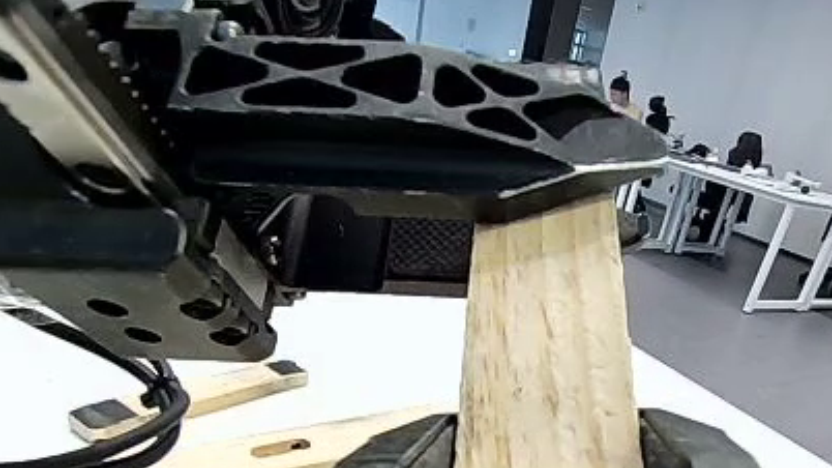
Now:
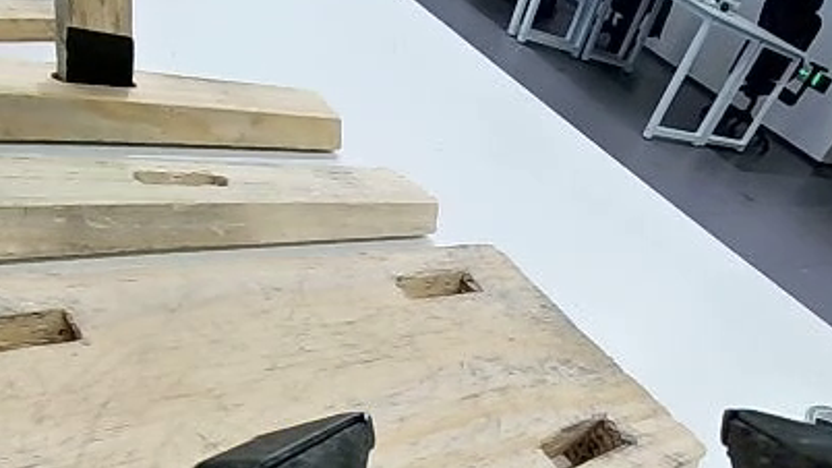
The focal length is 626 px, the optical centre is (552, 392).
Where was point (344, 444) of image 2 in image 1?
on the gripper
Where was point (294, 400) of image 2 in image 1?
out of view
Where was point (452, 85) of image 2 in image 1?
hidden
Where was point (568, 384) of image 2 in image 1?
out of view
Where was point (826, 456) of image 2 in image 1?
on the gripper
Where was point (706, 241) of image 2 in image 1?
out of view
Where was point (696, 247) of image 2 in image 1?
out of view
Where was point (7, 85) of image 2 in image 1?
out of view
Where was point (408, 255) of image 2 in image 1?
out of view
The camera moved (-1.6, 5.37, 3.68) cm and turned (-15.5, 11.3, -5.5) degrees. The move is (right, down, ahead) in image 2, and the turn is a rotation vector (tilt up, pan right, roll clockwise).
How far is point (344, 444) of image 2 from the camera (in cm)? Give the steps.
Match in image 1: it moves with the camera, so can't triangulate
Estimated depth ≈ 9.3 cm
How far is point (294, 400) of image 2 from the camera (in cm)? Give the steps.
Match in image 1: out of view, so can't triangulate
Estimated depth ≈ 17.2 cm
